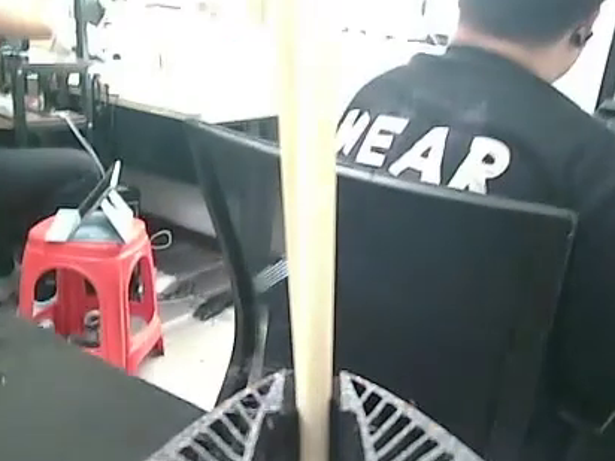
Input: What's the range from the camera to the surface at (200, 324) in inches?
Output: 74.9 in.
Input: What's the range from the camera to the surface at (524, 231) in inches?
Output: 21.3 in.
Input: What's the range from the camera to the surface at (411, 202) in inches?
Output: 23.0 in.
Input: What's the range from the camera to the surface at (418, 106) in inches?
Output: 26.3 in.
Input: What's the range from the camera to the surface at (185, 381) in inches?
Output: 65.1 in.
